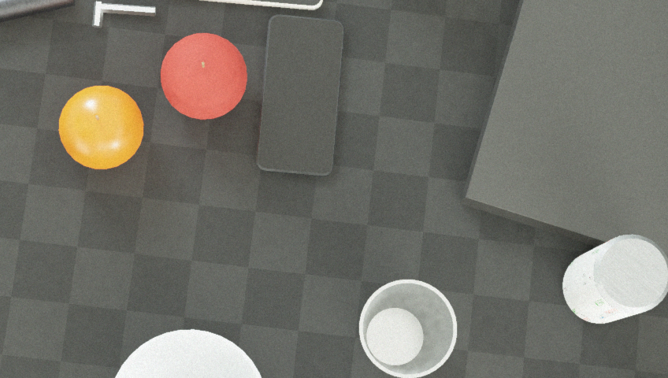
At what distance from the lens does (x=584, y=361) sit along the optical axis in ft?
4.25

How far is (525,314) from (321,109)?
0.868 feet

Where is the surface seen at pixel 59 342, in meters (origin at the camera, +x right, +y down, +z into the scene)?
(-0.244, 0.136, 1.264)

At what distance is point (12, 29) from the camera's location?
1309 millimetres

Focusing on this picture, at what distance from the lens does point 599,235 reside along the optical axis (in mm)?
1279

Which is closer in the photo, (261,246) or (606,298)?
(606,298)

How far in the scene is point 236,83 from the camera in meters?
1.26

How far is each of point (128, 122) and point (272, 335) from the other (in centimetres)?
23.0

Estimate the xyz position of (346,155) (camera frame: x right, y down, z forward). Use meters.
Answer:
(0.011, -0.031, 1.311)

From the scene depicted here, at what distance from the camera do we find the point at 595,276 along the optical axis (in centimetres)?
118.6

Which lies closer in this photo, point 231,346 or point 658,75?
point 231,346

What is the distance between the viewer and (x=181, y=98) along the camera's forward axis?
1.25m

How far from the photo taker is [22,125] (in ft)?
4.25

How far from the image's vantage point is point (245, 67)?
1.27m

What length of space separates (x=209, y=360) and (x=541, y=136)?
36.0 cm

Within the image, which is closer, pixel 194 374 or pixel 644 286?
pixel 644 286

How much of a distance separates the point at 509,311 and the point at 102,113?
40.7 centimetres

